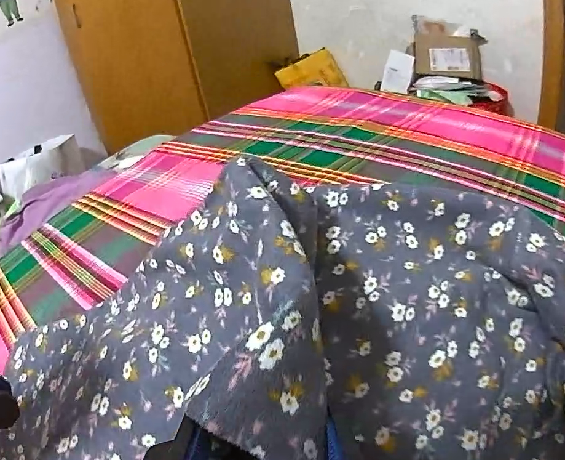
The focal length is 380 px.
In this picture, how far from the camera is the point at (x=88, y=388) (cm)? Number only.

15.0

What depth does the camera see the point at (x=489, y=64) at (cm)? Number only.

105.2

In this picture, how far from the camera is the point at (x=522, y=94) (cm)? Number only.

103.1

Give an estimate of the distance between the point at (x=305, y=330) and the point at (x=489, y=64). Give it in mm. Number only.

1308

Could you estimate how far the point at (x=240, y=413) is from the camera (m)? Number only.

0.091

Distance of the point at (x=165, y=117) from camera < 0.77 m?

no

